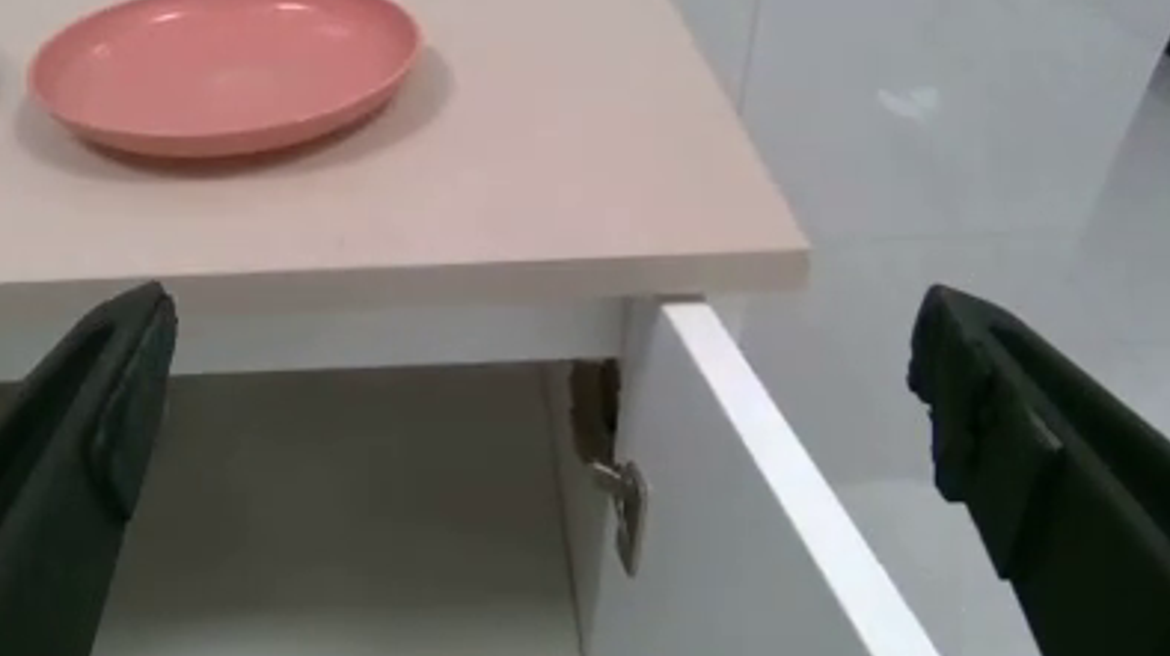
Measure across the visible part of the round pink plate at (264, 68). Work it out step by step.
Real span ≈ 16.4 cm
Edges: (31, 68), (408, 68)
Apparent span = 408 - 31 = 377 px
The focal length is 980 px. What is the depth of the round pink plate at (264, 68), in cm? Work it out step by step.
Depth = focal length · real span / apparent span = 980 · 16.4 / 377 = 42.6 cm
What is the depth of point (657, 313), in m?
0.34
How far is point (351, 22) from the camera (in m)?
0.47
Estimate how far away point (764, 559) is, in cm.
28.9
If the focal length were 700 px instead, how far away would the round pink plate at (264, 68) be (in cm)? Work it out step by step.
Depth = focal length · real span / apparent span = 700 · 16.4 / 377 = 30.5 cm
